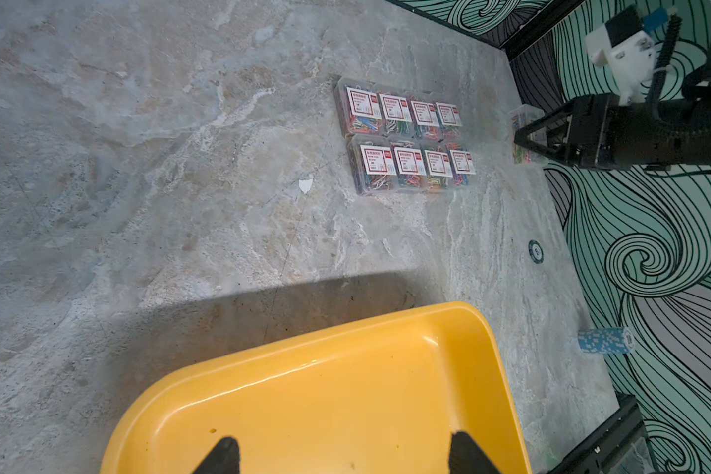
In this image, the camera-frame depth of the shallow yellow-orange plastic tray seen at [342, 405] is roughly 31.8 centimeters.
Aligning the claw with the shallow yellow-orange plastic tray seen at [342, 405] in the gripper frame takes 0.2 centimeters to the left and 17.5 centimeters down.
